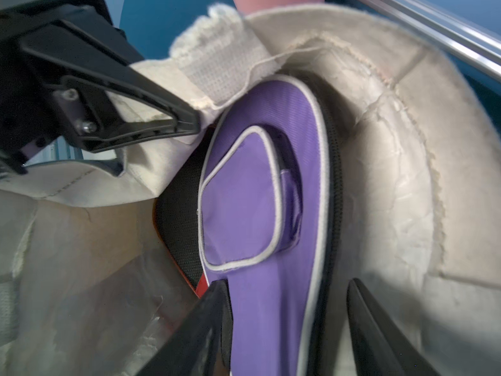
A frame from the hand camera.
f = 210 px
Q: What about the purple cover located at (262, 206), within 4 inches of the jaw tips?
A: yes
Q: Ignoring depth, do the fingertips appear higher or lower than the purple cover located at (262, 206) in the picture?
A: lower
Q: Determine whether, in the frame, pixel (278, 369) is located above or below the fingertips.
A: below
